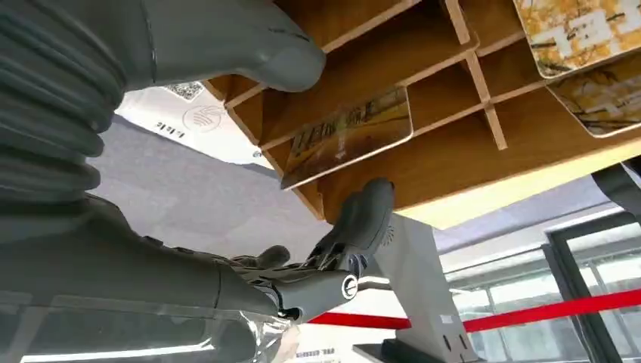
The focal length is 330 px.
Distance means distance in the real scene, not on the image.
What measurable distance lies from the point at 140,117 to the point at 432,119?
0.713ft

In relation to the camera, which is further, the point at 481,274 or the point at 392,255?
the point at 481,274

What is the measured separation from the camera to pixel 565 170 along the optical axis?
0.444m

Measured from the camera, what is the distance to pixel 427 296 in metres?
1.133

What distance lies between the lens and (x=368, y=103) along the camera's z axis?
13.5 centimetres

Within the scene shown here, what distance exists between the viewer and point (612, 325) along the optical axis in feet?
8.294

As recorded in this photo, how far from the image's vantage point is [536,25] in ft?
0.346

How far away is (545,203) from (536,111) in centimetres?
286.3

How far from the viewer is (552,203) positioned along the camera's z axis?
8.146 ft

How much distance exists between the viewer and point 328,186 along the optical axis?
19.2 centimetres

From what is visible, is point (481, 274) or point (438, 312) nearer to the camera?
point (438, 312)

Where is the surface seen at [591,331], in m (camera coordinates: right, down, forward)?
(2.120, 1.158, 2.539)

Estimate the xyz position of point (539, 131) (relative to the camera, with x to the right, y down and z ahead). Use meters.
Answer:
(0.095, -0.023, 0.142)

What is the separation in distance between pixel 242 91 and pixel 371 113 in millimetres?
58

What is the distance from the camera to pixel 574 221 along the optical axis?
2.765 metres

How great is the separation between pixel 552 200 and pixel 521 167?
2.842m

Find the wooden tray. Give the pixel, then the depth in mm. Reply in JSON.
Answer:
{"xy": [423, 162], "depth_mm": 163}

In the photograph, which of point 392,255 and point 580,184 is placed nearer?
point 392,255
